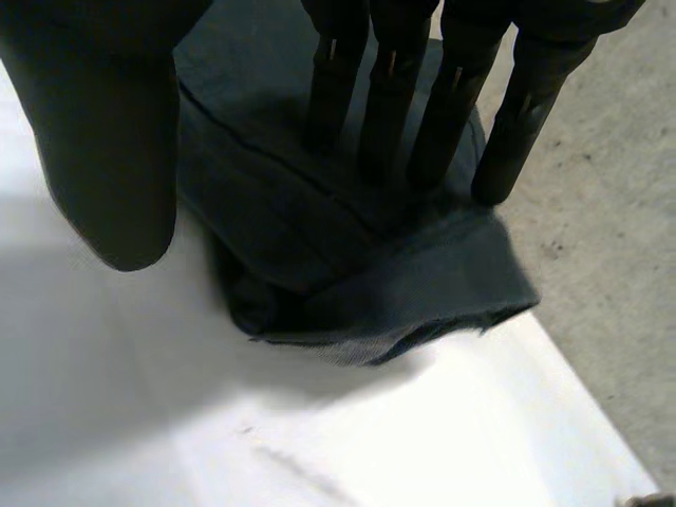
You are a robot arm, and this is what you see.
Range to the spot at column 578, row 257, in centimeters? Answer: 52.6 cm
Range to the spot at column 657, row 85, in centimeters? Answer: 47.7 cm
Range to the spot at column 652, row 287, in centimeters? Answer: 48.7 cm
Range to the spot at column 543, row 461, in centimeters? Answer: 25.9 cm
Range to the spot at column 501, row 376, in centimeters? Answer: 28.9 cm
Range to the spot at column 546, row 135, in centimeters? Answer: 54.1 cm
